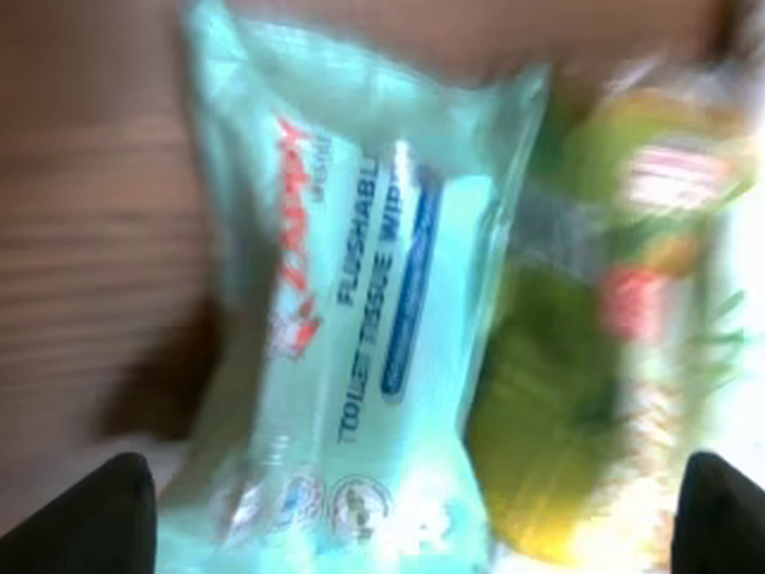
Report the horizontal and vertical correction that brings the gripper in line with the packet at [365, 160].
Options: left by 0.01 m and up by 0.02 m | left by 0.01 m and down by 0.02 m
left by 0.01 m and up by 0.02 m
How far does the packet at [365, 160] lie from the point of view of this shot?
Options: 0.28 m | 0.14 m | 0.59 m
0.14 m
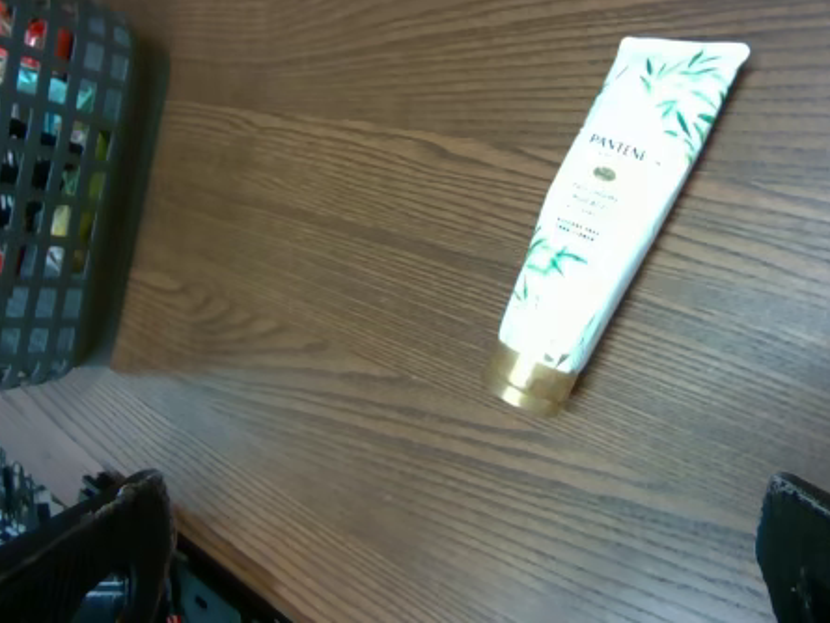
Report the horizontal and vertical correction that brings the gripper in line with the tube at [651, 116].
Options: right by 0.10 m and down by 0.02 m | left by 0.10 m and up by 0.02 m | right by 0.10 m and up by 0.02 m | left by 0.10 m and down by 0.02 m
right by 0.10 m and up by 0.02 m
How far does the tube lie from the point of view of this shot?
Options: 0.15 m | 0.31 m | 1.33 m | 0.64 m
0.31 m
